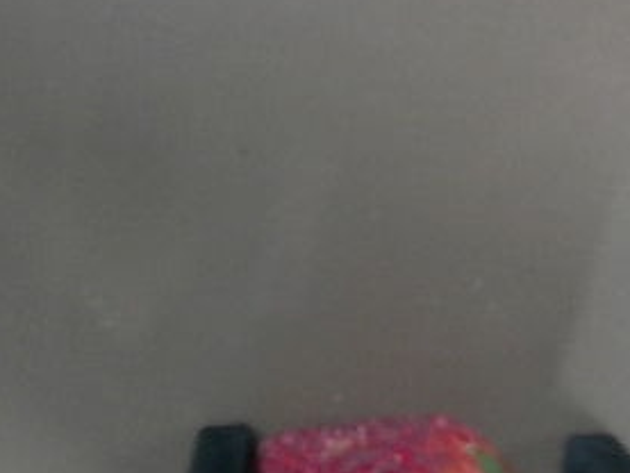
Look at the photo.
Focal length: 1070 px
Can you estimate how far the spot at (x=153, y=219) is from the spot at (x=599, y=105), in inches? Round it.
It's about 2 inches.
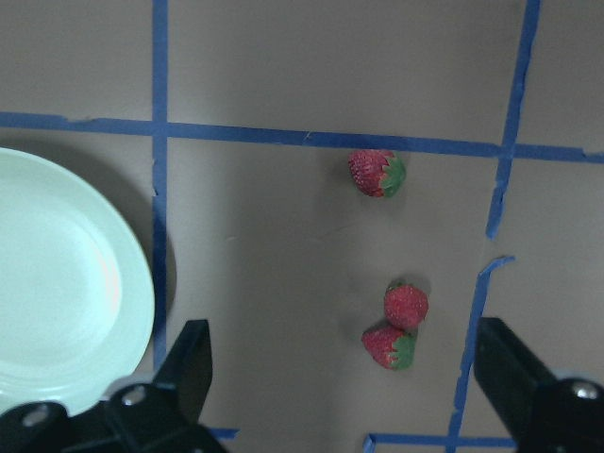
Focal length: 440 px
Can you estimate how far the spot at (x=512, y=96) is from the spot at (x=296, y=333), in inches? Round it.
It's about 9 inches.
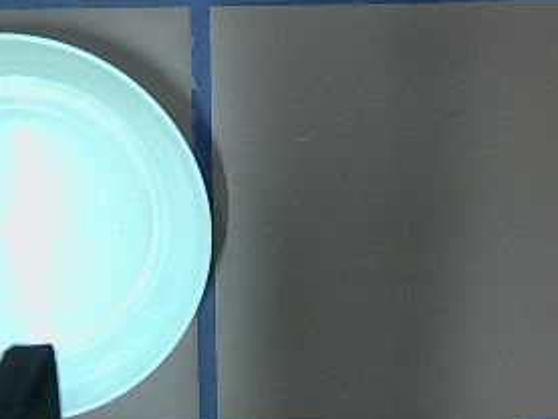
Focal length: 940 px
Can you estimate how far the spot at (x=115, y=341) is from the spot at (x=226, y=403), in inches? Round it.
It's about 3 inches.
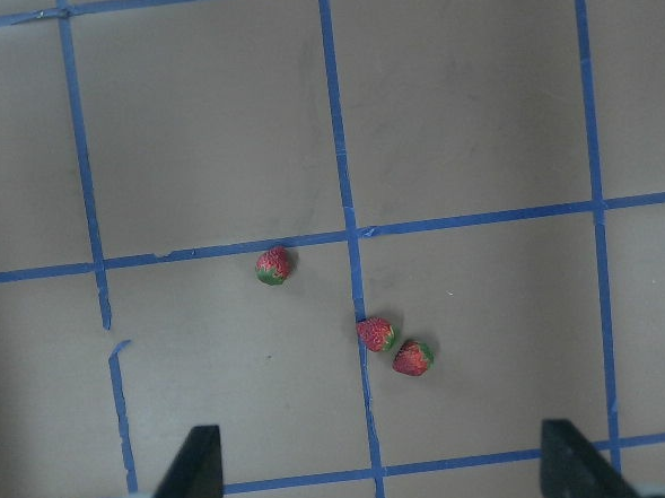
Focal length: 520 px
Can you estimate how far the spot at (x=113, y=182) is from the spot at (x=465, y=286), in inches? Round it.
It's about 14 inches.
